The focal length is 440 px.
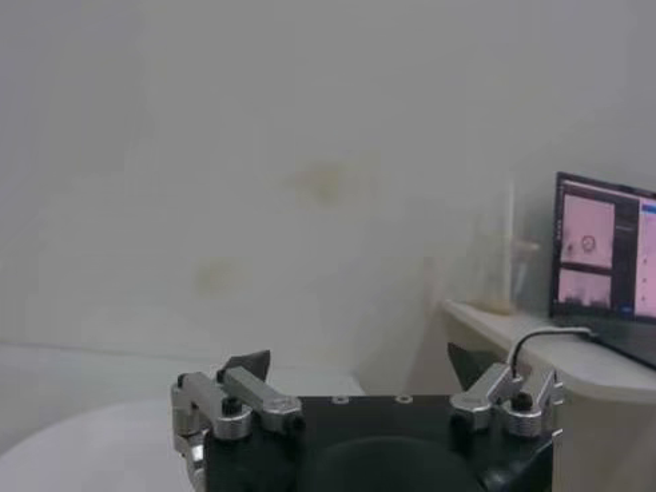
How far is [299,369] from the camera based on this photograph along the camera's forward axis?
2.500ft

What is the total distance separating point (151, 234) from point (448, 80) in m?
0.57

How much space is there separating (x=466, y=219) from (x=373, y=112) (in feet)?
0.85

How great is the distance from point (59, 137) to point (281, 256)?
0.38 m

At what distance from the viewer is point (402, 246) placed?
793 mm

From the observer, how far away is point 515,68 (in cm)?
80.3

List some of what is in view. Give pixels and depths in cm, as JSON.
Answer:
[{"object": "laptop", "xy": [632, 268], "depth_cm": 79.9}]

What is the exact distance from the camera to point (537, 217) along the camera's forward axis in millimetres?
842

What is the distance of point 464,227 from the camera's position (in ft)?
2.67

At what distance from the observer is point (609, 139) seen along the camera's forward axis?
2.820 ft

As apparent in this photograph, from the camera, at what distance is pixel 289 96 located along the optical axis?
0.73 meters

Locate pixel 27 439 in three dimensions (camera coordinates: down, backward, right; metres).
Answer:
(0.184, -0.421, -0.287)

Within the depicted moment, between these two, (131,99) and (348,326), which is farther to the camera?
(348,326)

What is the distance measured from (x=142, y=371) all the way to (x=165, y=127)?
37.2 cm

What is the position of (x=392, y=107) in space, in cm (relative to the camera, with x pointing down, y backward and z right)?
(-23.9, -76.4, 11.2)

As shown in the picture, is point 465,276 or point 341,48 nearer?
point 341,48

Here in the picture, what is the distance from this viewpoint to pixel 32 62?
0.65m

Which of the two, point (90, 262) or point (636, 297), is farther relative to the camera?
point (636, 297)
